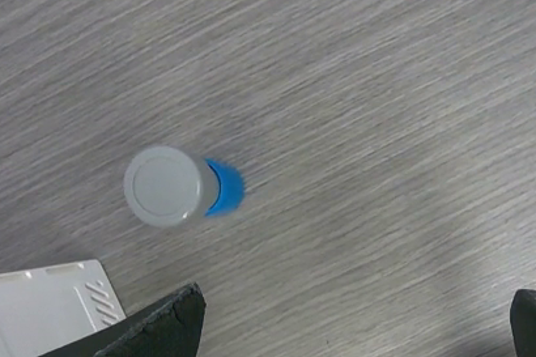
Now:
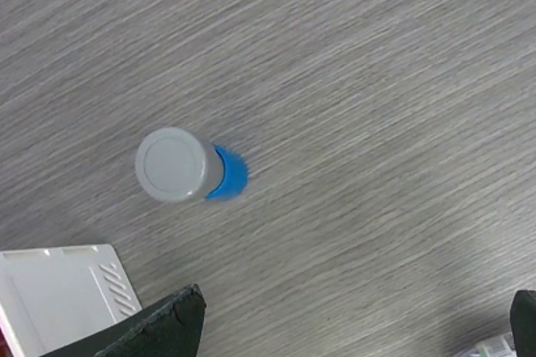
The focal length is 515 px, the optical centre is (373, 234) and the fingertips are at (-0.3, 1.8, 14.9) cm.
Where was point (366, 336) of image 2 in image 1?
out of view
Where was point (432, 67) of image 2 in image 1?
[441, 79]
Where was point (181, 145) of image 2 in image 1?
[173, 165]
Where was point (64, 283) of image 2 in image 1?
[47, 306]
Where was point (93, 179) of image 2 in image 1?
[79, 190]
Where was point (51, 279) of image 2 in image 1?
[33, 303]
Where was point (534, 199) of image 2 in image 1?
out of view
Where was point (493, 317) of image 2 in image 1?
[500, 342]
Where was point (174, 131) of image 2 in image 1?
[166, 150]
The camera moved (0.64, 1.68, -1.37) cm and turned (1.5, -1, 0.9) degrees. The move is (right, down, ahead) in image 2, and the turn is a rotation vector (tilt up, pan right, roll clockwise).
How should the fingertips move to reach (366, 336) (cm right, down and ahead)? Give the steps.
In image 1: out of view, so can't triangulate
Estimated depth ≈ 27.5 cm
Right of the camera = (x − centre x) × depth / focal length = (366 − 373) × 27.5 / 515 = -0.4 cm
Down from the camera = (y − centre y) × depth / focal length = (336 − 234) × 27.5 / 515 = 5.4 cm
Offset = (right, down, depth) − fingertips = (-0.4, 5.4, 27.5) − (-0.3, 1.8, 14.9) = (-0.1, 3.6, 12.6) cm
Between the fingers? no
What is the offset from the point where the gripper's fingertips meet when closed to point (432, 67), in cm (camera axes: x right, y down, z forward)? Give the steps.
In image 1: (441, 79)
Lens distortion: small
Corrected for the turn = (441, 79) rotated by (-1.5, 1, -0.9) degrees = (447, 92)
Parallax in y = 92 − 67 = 25 px
Pixels from centre = 92 − 234 = -142 px
Depth = (focal length × move down − pixels from centre × move ahead) / parallax = (515 × 1.68 − (-142) × (-1.37)) / 25 = (865.2 − 194.54) / 25 = 670.66 / 25 = 26.8 cm
Right of the camera = (x − centre x) × depth / focal length = (432 − 373) × 26.8 / 515 = 3.1 cm
Down from the camera = (y − centre y) × depth / focal length = (67 − 234) × 26.8 / 515 = -8.7 cm
Offset = (right, down, depth) − fingertips = (3.1, -8.7, 26.8) − (-0.3, 1.8, 14.9) = (3.4, -10.5, 11.9) cm
Between the fingers? no
